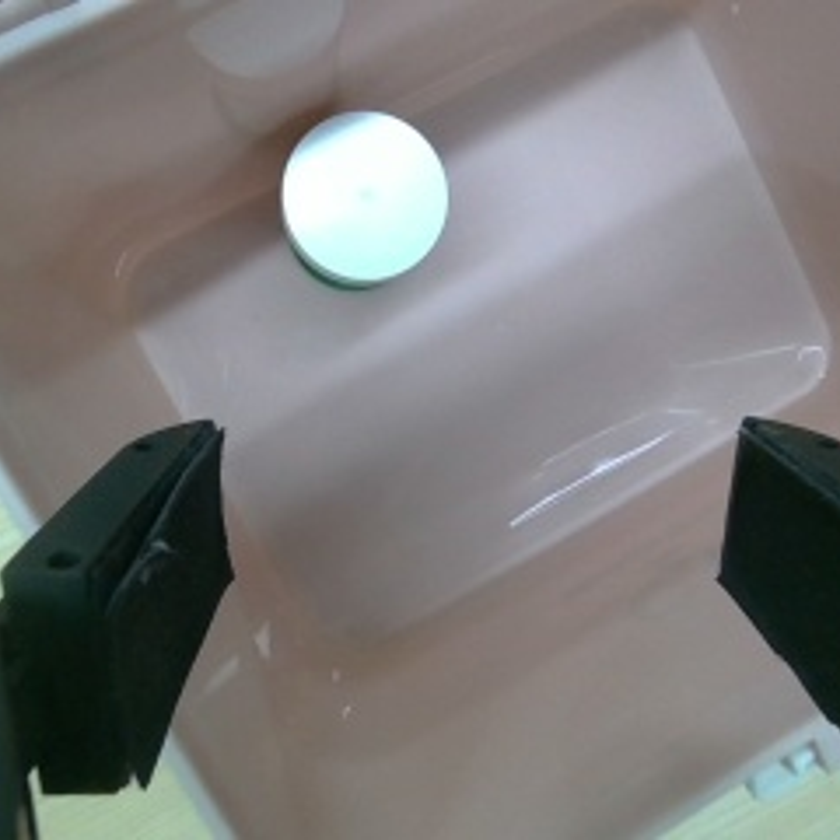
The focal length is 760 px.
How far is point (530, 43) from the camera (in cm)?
23.7
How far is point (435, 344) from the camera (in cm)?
24.2
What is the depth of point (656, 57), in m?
0.24
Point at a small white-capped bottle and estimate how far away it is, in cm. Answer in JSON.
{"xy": [362, 197], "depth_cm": 18.1}
